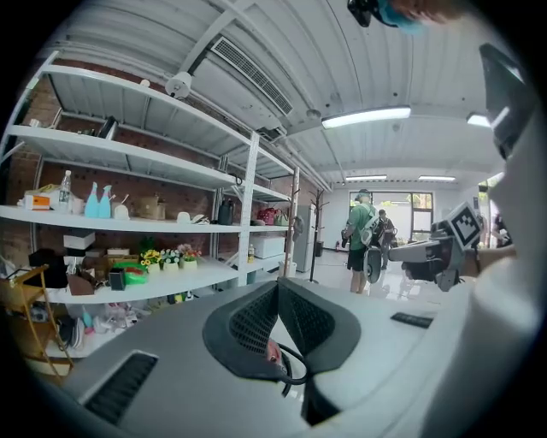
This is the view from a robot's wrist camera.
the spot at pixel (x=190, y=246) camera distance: 108 cm
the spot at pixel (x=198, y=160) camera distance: 132 cm
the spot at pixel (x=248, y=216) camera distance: 120 cm
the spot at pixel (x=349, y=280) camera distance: 231 cm
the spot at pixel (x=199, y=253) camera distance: 104 cm
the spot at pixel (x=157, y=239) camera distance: 103 cm
